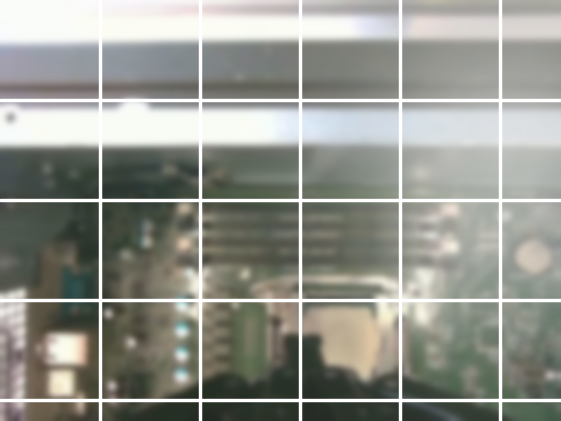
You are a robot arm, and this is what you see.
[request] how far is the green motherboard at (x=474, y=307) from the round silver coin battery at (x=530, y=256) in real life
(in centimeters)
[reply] Roughly 4.4 cm.
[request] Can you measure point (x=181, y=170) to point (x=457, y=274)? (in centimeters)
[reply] roughly 17.0 cm
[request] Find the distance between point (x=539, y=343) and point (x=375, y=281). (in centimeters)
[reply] That's roughly 10.5 cm.
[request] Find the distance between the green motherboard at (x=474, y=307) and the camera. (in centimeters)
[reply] 20.6 cm or so.
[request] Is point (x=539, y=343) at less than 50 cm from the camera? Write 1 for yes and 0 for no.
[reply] 1
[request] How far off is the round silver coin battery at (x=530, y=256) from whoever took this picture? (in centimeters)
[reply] It's roughly 20.0 cm from the lens.
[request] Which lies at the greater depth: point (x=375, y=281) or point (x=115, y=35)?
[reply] Farther: point (x=375, y=281)
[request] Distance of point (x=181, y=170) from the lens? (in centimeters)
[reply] Roughly 17.4 cm.
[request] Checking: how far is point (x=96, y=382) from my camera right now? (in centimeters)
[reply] That's 20.5 cm.
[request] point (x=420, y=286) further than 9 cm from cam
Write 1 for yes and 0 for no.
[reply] 1
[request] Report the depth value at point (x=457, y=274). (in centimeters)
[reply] 20.7 cm from the camera.
